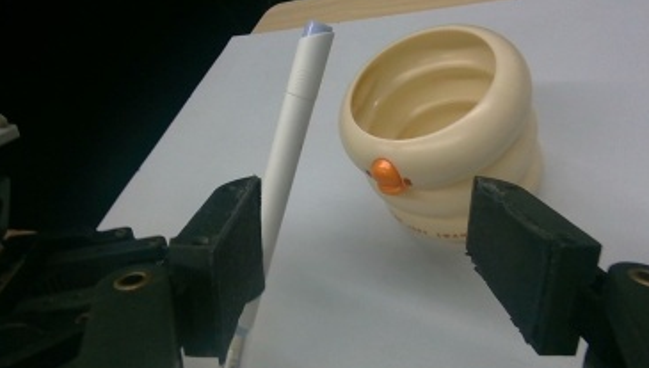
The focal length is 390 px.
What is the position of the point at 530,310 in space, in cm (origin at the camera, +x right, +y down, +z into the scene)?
(4.0, 2.5, 7.4)

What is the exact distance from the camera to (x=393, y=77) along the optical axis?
239 millimetres

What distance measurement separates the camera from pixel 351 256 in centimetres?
27.8

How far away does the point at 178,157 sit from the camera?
0.468m

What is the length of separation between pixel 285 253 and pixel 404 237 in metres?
0.099

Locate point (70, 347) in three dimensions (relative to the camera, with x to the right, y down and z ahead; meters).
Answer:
(-0.086, 0.055, 0.132)

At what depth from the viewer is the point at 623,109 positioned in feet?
0.775

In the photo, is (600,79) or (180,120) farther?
(180,120)

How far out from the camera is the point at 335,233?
11.64 inches

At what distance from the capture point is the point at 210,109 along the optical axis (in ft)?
1.616

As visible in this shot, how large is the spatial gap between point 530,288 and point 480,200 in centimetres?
2.4

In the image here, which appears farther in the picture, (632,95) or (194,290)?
(632,95)

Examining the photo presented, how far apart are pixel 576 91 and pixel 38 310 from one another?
321mm

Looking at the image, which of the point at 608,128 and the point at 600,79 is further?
the point at 600,79

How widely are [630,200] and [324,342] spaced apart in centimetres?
19.9

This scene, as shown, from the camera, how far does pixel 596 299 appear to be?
6.6 centimetres

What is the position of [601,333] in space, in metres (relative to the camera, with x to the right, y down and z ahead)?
(0.047, 0.025, 0.064)

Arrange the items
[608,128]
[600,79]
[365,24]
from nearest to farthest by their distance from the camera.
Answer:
[608,128] → [600,79] → [365,24]

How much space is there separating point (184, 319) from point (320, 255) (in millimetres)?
224

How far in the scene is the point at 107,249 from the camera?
17.9cm

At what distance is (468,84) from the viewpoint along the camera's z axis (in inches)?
9.38

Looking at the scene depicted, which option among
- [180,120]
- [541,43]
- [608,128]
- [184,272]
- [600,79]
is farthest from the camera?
[180,120]

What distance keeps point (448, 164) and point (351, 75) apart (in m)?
0.243
